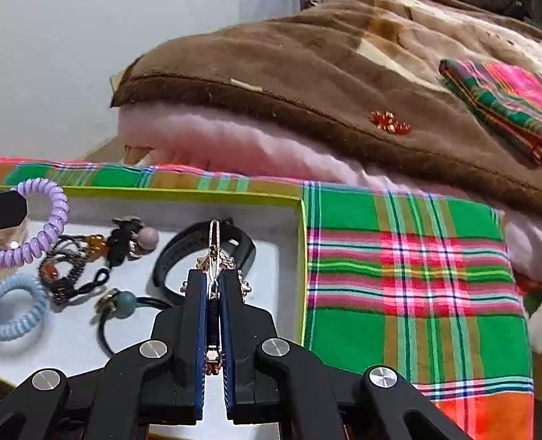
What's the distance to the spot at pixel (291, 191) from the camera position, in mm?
266 mm

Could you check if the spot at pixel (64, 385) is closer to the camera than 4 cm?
no

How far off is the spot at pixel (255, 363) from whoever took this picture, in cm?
8 cm

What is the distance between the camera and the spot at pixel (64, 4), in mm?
721 mm

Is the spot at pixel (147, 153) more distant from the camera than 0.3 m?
yes

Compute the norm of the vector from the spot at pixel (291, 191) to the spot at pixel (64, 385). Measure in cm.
22 cm

